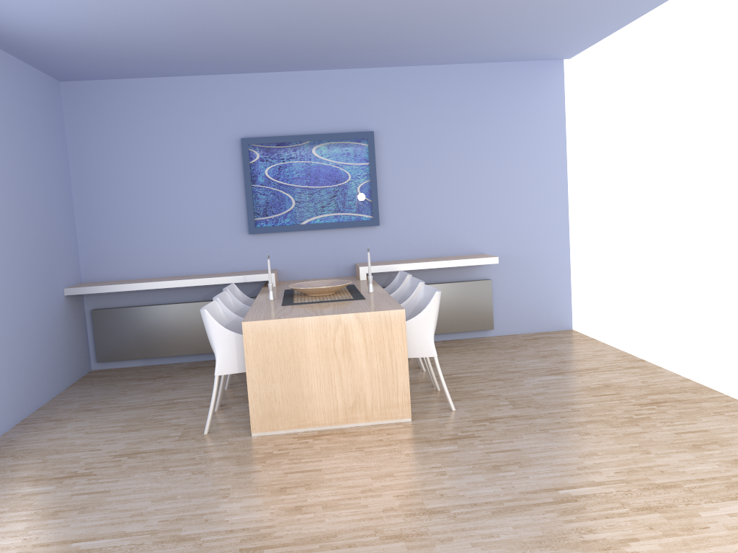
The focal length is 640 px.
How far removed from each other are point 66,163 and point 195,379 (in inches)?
91.8

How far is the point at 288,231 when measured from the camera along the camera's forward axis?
6.10 metres

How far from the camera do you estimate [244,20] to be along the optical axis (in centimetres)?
440

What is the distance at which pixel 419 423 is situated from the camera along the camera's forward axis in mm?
3997

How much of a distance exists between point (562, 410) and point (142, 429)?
274 cm

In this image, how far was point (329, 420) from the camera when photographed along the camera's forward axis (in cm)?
399

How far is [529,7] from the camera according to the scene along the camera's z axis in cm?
452

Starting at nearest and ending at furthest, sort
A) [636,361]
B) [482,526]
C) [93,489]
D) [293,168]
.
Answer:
[482,526] → [93,489] → [636,361] → [293,168]

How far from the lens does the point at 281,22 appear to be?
4.50 metres

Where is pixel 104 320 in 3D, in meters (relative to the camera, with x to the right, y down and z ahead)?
(-2.49, 0.42, 6.00)

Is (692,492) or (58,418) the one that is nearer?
(692,492)

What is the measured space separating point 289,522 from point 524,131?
15.4ft

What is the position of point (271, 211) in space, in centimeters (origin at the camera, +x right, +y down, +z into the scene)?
(-93, -62, 607)

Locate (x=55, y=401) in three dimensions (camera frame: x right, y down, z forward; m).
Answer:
(-2.48, 0.99, 5.07)

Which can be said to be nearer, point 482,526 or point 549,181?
point 482,526

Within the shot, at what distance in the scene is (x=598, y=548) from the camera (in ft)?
8.01

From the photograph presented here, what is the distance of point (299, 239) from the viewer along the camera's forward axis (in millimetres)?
6187

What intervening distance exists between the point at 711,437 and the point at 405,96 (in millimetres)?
4041

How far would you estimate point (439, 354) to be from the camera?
582 centimetres

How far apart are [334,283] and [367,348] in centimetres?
127

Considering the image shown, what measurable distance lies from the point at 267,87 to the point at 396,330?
3157 millimetres

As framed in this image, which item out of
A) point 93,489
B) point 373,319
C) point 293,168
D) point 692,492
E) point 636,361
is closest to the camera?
point 692,492

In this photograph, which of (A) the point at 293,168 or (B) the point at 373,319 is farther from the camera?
(A) the point at 293,168
